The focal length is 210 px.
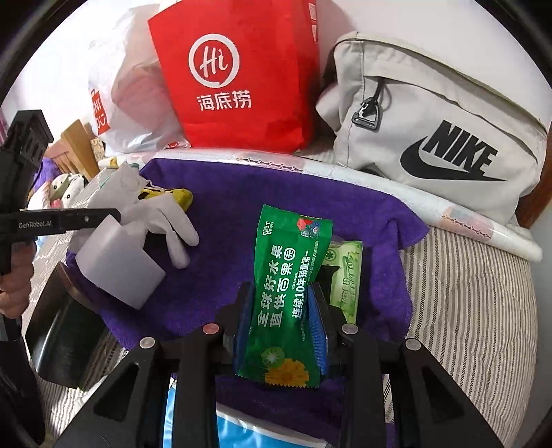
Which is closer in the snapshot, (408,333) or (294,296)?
(294,296)

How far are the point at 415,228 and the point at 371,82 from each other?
0.164m

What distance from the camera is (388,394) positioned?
0.107m

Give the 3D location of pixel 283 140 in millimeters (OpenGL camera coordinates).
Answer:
(4, 133, -280)

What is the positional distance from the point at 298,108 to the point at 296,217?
0.169 m

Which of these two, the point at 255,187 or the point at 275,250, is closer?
the point at 275,250

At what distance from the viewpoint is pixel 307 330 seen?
0.354ft

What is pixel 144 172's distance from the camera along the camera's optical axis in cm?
25.6

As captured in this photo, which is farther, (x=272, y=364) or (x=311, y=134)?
(x=311, y=134)

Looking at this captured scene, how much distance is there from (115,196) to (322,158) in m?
0.284

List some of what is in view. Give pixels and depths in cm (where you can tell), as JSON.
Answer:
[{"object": "dark flat board", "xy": [62, 331]}, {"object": "glove", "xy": [162, 213], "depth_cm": 18.1}, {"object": "green snack packet", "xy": [290, 276], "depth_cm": 12.4}, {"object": "towel", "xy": [221, 213], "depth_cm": 23.2}, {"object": "pale green wipes pack", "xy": [345, 276], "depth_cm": 14.7}, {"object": "block", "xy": [117, 265], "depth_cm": 13.0}]

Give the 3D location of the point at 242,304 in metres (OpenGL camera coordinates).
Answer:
(-0.018, -0.034, -0.097)

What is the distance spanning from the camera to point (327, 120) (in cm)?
24.1

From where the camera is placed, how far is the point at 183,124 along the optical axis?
1.041 ft

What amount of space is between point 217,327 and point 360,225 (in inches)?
5.87

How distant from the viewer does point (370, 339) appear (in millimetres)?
69

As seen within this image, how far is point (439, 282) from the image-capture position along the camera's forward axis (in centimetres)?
16.5

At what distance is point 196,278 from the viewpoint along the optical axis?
7.29 inches
